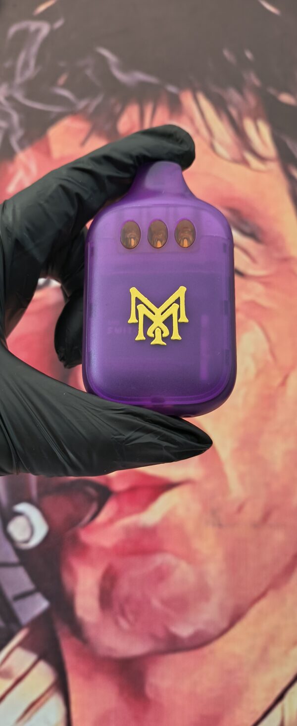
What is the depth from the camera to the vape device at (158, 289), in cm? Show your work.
Opposite edges: (166, 161), (165, 413)
Actual size across the view ≈ 8.5 cm
Size in pixels = √((166 - 165)² + (413 - 161)²) = 252 px
Focal length ≈ 450 px
Distance from the camera = focal length · actual size / size in pixels = 450 · 8.5 / 252 = 15.2 cm
